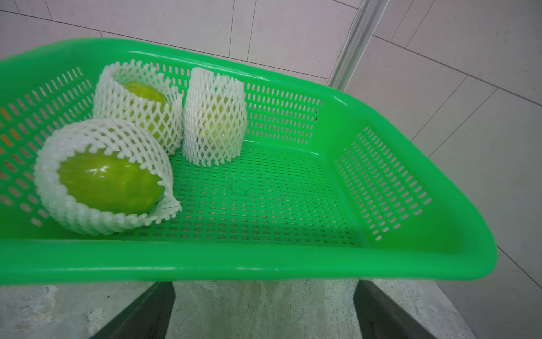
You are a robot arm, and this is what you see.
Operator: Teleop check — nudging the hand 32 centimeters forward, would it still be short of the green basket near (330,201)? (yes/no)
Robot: no
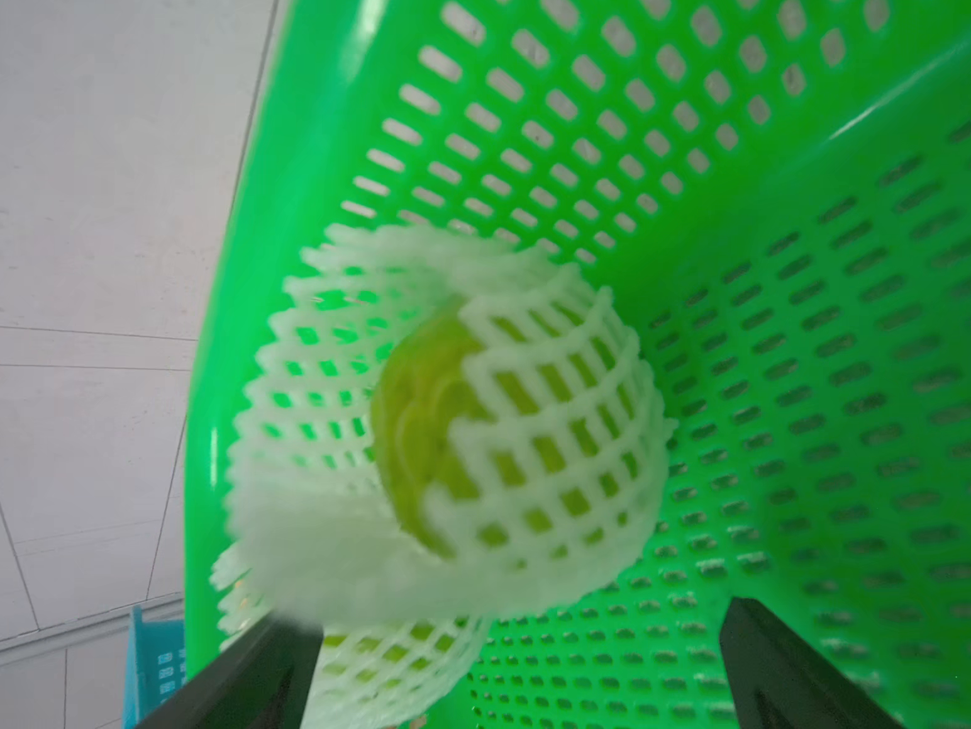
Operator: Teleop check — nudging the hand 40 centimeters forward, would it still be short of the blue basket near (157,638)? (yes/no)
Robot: no
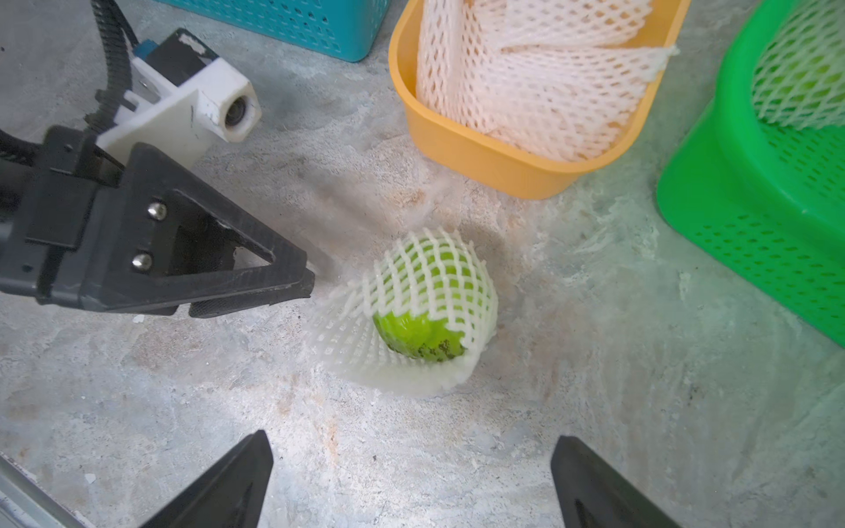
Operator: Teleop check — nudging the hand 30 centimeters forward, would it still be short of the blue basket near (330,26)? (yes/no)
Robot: no
